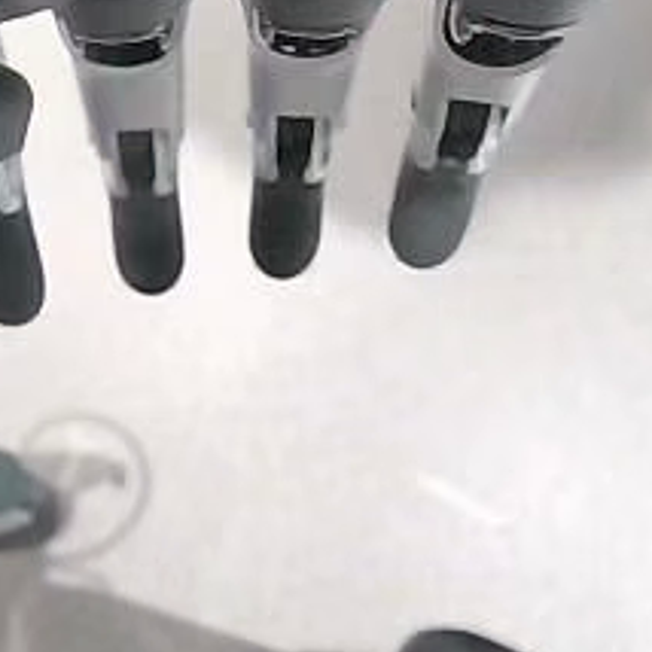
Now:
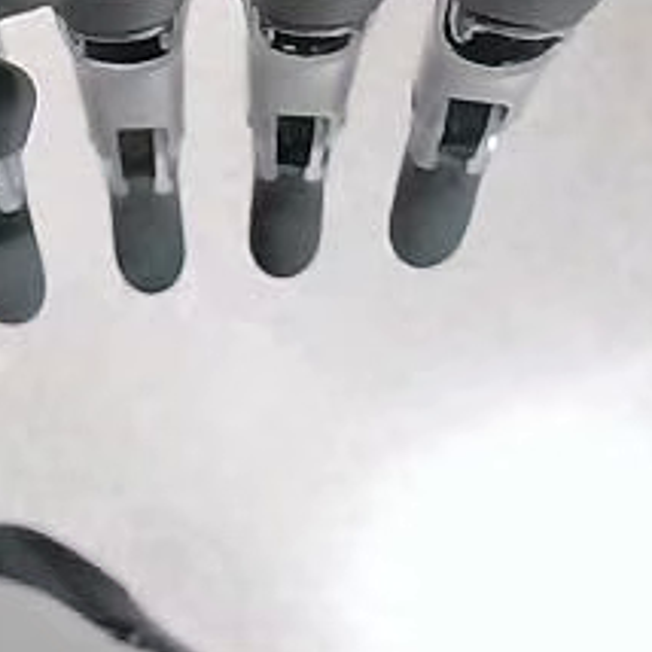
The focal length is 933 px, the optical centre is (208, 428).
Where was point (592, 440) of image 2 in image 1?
out of view
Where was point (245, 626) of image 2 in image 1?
out of view
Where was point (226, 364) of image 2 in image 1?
out of view
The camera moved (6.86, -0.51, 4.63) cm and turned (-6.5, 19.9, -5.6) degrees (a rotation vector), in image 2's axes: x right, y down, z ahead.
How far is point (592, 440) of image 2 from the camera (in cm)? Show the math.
Match in image 1: out of view, so can't triangulate
Depth ≈ 55.2 cm
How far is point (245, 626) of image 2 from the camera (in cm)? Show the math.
Match in image 1: out of view, so can't triangulate
Depth ≈ 55.6 cm
